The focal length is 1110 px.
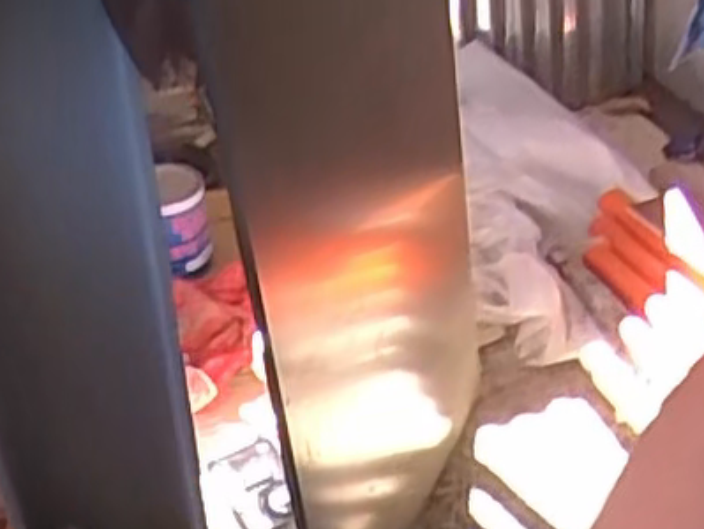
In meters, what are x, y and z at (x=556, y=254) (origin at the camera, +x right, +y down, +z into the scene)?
(0.391, -0.018, 2.174)

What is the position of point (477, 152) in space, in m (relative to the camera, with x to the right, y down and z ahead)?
(0.247, -0.222, 2.242)

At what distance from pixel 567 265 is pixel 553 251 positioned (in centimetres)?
3.8

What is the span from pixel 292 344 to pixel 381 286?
0.243 metres

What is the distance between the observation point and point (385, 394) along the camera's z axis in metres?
2.015

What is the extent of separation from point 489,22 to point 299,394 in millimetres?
929

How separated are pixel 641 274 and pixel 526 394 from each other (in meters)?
0.353

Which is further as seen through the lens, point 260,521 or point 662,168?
point 662,168

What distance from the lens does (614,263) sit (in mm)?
2145

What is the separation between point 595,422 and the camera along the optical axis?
1.911m

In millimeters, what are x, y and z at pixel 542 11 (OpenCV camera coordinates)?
(414, -553, 2491)

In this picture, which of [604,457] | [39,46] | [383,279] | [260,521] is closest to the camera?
[39,46]

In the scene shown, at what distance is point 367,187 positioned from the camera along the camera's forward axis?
7.868ft

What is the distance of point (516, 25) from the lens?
2458 millimetres

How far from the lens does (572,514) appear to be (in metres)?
1.798

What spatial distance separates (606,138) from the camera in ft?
8.179

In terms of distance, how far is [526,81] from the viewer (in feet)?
8.222

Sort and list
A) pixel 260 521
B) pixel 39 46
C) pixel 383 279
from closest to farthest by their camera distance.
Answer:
1. pixel 39 46
2. pixel 260 521
3. pixel 383 279

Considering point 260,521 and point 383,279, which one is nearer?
point 260,521

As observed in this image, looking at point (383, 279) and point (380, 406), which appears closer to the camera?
point (380, 406)

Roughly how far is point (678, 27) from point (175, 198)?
51.03 inches

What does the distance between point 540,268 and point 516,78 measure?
22.04 inches

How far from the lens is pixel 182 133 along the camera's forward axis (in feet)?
8.476
